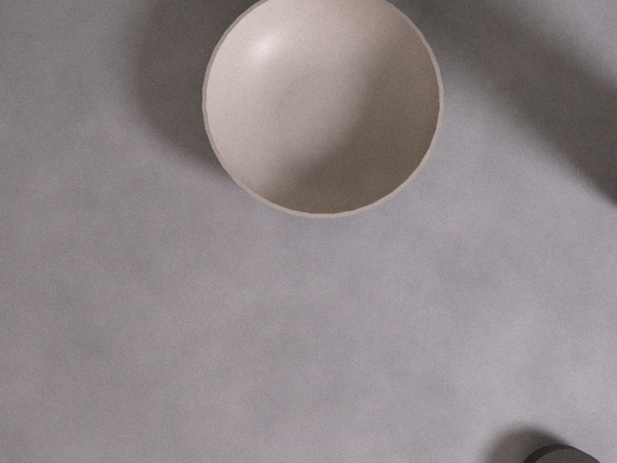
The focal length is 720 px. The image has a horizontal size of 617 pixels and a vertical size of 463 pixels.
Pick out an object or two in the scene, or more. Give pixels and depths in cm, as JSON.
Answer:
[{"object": "bowl", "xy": [322, 104], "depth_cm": 54.9}]

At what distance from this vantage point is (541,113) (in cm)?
55.1

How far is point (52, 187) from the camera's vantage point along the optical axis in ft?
1.79

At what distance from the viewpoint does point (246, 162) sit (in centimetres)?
52.8

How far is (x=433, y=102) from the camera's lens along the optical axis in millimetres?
518

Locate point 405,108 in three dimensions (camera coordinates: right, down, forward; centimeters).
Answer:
(7.2, -9.2, 53.8)

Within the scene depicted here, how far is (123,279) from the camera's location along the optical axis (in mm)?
538

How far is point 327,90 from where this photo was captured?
1.804ft

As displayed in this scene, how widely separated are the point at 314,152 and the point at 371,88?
0.07 metres

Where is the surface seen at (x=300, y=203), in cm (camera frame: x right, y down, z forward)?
(-0.6, -2.0, 52.0)

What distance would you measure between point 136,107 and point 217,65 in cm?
7.9

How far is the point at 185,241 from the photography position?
54.1 centimetres

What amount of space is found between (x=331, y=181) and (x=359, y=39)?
110 millimetres

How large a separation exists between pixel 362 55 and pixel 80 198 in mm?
240

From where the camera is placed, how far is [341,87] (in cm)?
55.0
